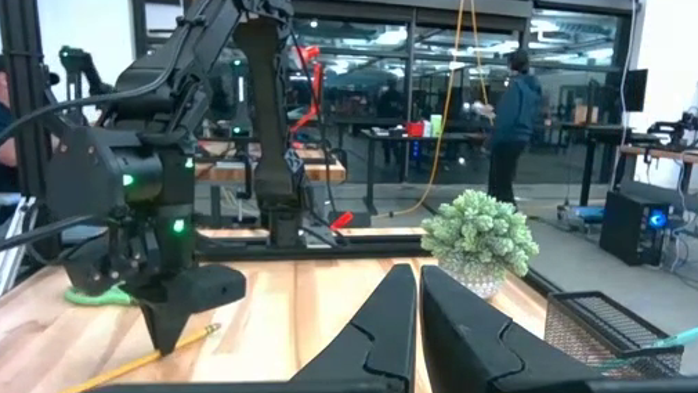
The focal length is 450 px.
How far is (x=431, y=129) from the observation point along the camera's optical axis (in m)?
4.514

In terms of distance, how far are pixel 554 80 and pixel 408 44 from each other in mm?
1693

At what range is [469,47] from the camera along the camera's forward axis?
4810mm

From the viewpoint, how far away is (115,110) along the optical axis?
16.15 inches

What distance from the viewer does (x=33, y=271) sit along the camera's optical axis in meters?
0.684

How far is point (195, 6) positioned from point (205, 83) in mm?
115

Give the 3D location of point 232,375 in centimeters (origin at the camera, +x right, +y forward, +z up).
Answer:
(-11.1, 43.7, -17.2)

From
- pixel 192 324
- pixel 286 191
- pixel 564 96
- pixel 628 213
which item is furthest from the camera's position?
pixel 564 96

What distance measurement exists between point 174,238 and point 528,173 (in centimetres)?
505.6

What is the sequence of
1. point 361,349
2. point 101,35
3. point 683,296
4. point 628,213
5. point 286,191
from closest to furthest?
point 361,349
point 286,191
point 683,296
point 628,213
point 101,35

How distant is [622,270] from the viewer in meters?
2.973

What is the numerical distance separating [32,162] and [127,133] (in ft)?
1.294

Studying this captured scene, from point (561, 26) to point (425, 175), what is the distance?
87.14 inches

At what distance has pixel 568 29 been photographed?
15.662 feet

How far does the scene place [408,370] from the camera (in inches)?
2.37

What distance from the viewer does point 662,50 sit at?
425.4cm

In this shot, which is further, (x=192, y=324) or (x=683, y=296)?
(x=683, y=296)

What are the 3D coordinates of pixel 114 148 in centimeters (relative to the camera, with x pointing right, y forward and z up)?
(-18.0, 36.0, 3.6)

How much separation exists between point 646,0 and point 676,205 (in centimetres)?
267.9

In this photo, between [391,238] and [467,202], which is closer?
[467,202]

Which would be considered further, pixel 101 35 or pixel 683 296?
pixel 101 35

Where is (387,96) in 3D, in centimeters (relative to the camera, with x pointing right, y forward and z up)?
(42.1, 480.2, 106.7)

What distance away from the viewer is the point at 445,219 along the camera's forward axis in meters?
0.595
